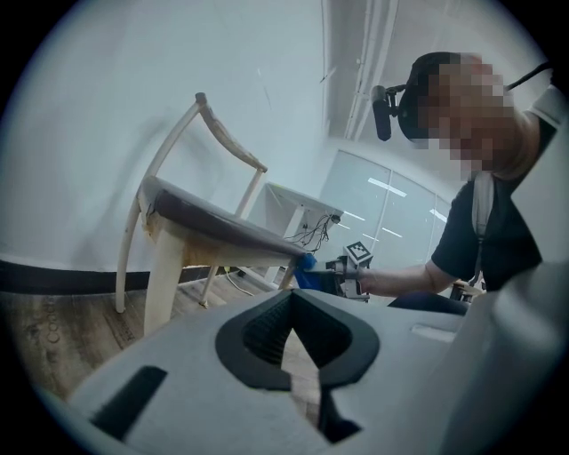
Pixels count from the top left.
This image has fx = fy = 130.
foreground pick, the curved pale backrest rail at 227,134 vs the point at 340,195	curved pale backrest rail at 227,134
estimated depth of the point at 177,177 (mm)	382
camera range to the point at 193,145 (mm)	383
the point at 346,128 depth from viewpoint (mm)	2060
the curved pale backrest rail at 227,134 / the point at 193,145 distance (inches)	5.1
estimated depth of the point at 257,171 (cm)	55.9
